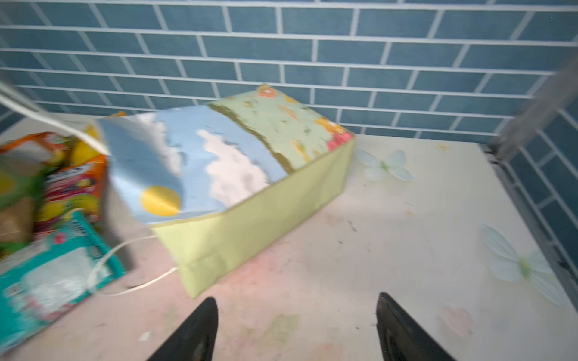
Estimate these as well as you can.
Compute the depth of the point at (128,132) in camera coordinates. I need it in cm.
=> 21.3 cm
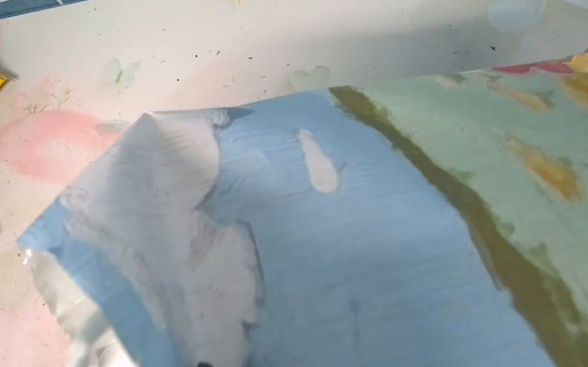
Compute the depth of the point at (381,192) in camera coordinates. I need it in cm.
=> 12.3 cm
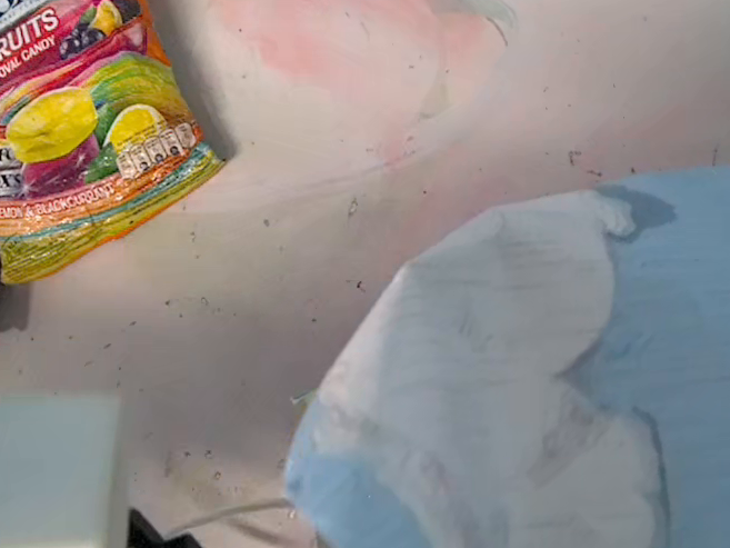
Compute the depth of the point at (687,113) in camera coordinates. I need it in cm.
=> 31.0 cm
